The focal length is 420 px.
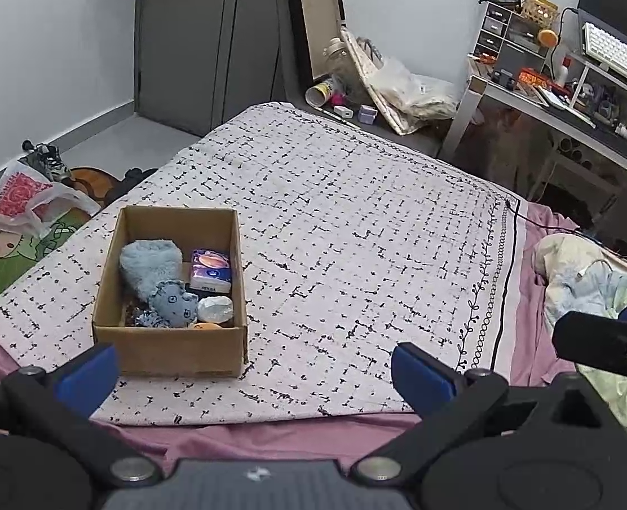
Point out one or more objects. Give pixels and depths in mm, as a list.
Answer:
- patterned blanket (374, 237): 692 mm

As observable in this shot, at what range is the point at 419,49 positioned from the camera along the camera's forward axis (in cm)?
125.9

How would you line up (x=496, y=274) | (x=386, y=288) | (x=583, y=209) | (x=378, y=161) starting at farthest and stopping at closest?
(x=583, y=209) > (x=378, y=161) > (x=496, y=274) > (x=386, y=288)

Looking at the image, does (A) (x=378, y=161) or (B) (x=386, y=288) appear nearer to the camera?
(B) (x=386, y=288)

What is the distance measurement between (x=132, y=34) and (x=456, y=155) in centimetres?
146.5

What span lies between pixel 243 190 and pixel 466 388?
670 mm

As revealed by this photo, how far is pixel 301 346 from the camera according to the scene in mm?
507

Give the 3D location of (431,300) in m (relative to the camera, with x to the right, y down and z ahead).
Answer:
(0.174, 0.067, 0.595)

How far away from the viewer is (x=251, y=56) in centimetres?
150.4

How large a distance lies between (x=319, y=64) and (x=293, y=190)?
0.60m

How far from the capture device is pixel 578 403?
0.261 ft

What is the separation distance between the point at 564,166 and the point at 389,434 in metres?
1.09

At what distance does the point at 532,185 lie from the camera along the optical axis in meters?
1.21

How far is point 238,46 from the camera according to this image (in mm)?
1493

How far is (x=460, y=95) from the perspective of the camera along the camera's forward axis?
1129 millimetres

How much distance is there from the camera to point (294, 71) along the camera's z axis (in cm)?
111.0

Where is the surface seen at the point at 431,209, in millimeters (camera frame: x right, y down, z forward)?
(231, -88, 795)

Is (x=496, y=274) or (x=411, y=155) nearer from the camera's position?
(x=496, y=274)
